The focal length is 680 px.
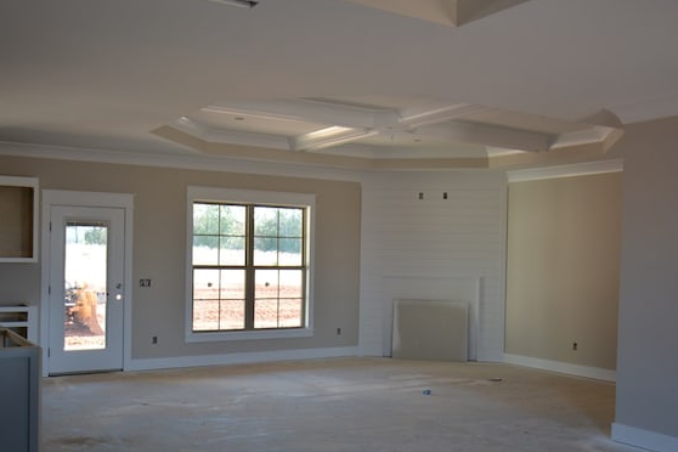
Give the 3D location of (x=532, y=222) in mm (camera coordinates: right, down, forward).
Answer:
(2538, -39, 8926)

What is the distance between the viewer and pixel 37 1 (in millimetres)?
2978

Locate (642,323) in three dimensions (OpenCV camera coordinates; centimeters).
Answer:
(233, 75, 525)

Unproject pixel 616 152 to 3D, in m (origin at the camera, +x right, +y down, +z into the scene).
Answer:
(3.02, -0.80, 7.45)

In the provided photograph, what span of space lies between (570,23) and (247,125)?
4.63m

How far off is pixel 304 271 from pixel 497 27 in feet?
19.8

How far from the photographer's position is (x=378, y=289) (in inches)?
368

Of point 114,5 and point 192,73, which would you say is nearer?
point 114,5

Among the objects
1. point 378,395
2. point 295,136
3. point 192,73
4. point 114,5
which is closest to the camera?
point 114,5

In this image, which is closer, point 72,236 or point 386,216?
point 72,236

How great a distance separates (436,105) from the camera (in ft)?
19.8

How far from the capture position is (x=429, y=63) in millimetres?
4000

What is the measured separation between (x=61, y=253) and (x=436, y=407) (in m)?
4.28

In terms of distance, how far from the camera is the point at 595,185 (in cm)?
816

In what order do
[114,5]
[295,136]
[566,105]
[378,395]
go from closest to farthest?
[114,5] → [566,105] → [378,395] → [295,136]

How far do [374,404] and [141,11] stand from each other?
14.7 ft

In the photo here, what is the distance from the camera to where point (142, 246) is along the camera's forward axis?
25.6ft

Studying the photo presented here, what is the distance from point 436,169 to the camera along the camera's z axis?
355 inches

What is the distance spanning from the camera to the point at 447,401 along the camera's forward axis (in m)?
6.63

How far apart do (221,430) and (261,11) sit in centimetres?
350

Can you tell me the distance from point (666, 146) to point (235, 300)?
5279 millimetres

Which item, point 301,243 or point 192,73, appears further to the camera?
point 301,243

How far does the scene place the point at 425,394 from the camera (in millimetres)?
6910
